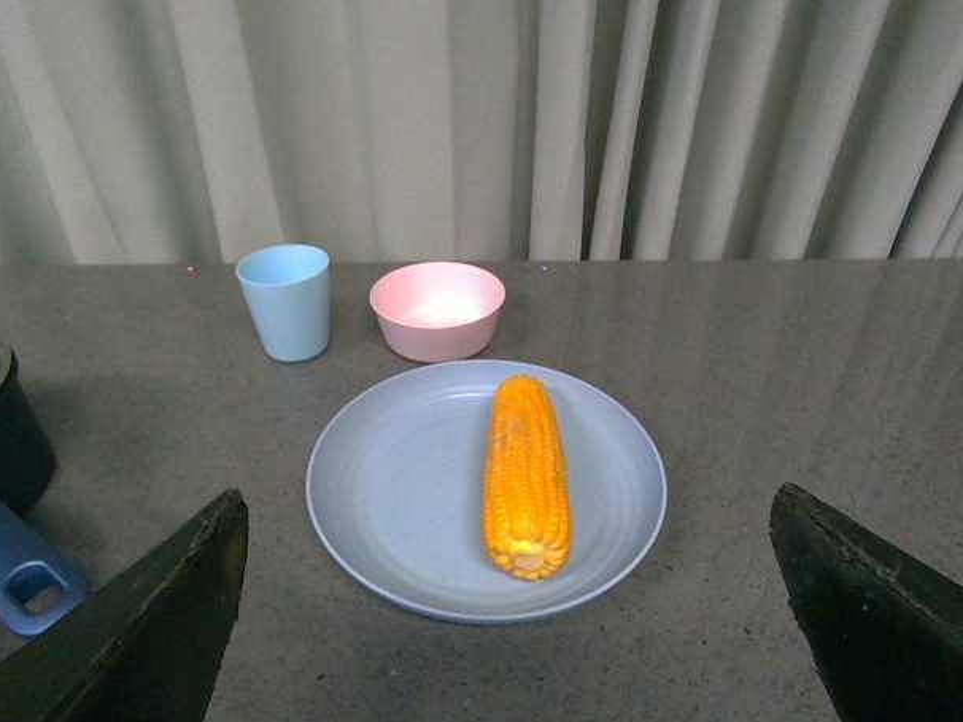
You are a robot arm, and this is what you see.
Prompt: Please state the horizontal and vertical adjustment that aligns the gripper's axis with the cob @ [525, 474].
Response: 1.2 inches to the right; 6.6 inches down.

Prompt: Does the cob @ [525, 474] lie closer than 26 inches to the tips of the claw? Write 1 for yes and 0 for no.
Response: 1

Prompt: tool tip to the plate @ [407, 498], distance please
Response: Approximately 12.4 inches.

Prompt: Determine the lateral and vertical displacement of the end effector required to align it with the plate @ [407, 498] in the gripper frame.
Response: 1.5 inches to the left; 8.2 inches down.

